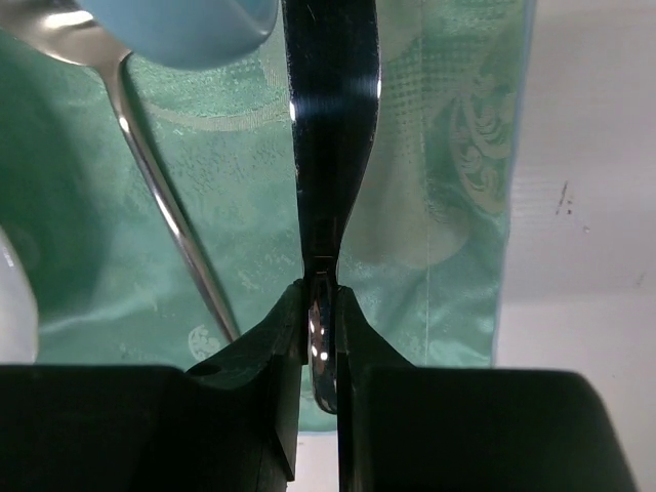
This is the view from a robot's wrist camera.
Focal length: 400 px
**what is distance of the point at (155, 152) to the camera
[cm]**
About 14.3 cm from the camera.

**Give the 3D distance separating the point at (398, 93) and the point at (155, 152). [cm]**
About 8.7 cm.

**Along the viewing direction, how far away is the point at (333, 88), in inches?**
Somewhere near 3.6 in.

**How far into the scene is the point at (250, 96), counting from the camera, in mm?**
About 129 mm from the camera.

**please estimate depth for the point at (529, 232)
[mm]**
About 154 mm.

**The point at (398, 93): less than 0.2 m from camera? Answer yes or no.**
yes

